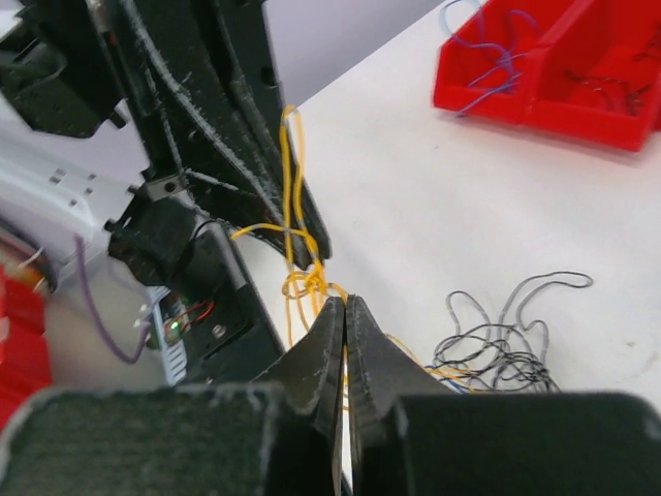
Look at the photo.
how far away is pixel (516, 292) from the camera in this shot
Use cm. I'd estimate 37.7 cm.
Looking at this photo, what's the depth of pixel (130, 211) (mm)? 465 mm or so.
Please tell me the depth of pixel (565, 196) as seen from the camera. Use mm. Its depth is about 411 mm.
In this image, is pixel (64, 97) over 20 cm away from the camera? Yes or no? Yes.
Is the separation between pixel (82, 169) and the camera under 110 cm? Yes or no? Yes.
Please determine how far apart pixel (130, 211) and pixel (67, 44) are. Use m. Roughly 0.223 m in a straight line.
